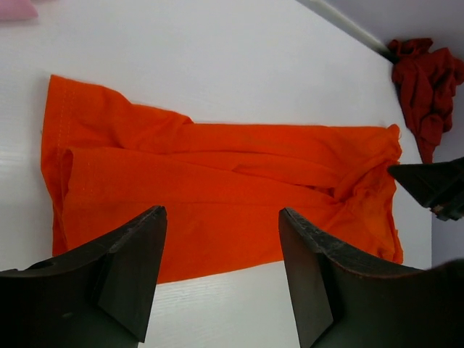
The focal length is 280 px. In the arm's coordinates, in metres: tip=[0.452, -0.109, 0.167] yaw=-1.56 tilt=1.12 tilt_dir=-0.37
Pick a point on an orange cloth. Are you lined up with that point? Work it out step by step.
Orange cloth: at (118, 157)
Going straight down, the gripper lands at: (135, 208)
Gap right in the picture ≈ -0.021 m
Gap up in the picture ≈ 0.043 m
Picture right, in the arm's axes = (cos(yaw), sin(yaw)) = (cos(-1.56), sin(-1.56)) = (0.011, -1.000)
Picture up, in the arm's axes = (-sin(yaw), cos(yaw)) = (1.000, 0.011)
Move = gap right × picture right + gap up × picture up = -0.021 × (0.011, -1.000) + 0.043 × (1.000, 0.011) = (0.043, 0.021) m
New position = tip + move = (0.452, -0.109) + (0.043, 0.021) = (0.495, -0.088) m
Length of the move = √(0.043² + 0.021²) = 0.048 m
Lined up (within 0.02 m)? 0.048 ≥ 0.02, so no
